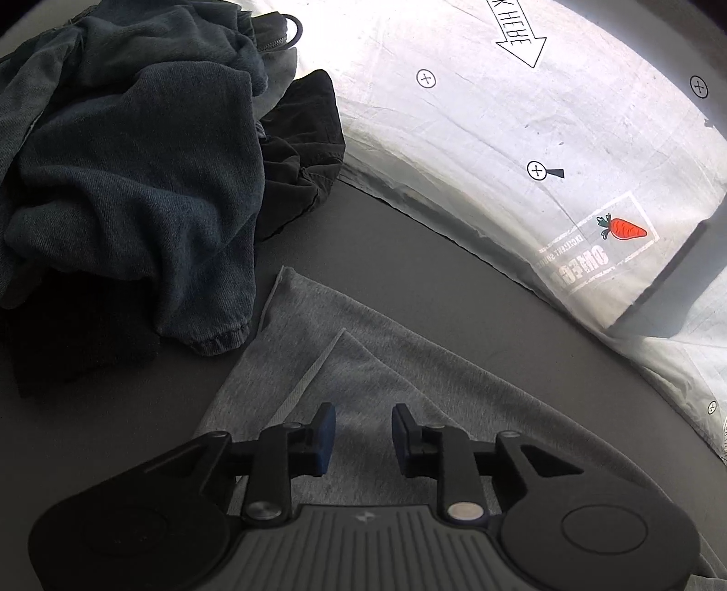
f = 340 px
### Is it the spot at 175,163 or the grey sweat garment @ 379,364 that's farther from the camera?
The grey sweat garment @ 379,364.

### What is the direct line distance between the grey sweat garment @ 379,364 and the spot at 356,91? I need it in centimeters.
40.5 cm.

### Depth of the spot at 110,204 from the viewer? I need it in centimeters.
12.8 cm.

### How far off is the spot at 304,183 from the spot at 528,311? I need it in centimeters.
30.0 cm.

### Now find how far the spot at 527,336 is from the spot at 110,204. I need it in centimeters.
39.0 cm.

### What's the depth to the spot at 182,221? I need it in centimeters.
16.8 cm.

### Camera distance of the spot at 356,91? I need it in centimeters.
44.6 cm.

